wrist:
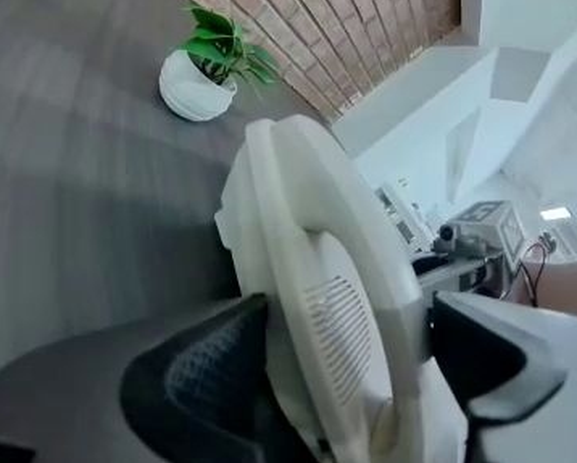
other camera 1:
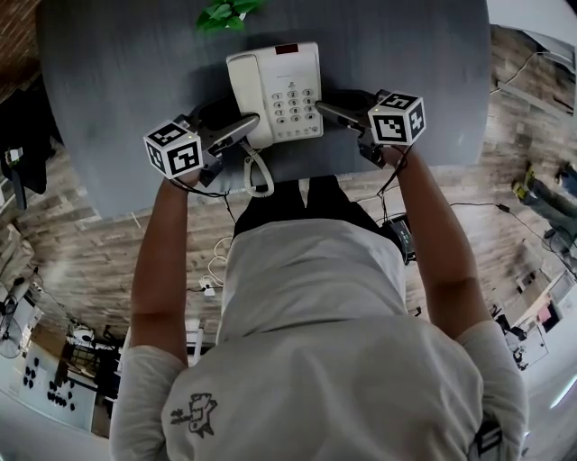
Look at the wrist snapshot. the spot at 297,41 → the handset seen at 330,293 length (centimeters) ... 67
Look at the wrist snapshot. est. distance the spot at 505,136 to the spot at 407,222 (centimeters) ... 161
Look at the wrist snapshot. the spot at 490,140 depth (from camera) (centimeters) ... 160
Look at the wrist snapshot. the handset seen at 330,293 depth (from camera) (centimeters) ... 12
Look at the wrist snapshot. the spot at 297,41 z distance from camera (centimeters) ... 52
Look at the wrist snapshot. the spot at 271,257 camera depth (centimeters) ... 12
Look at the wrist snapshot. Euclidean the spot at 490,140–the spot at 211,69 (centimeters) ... 246
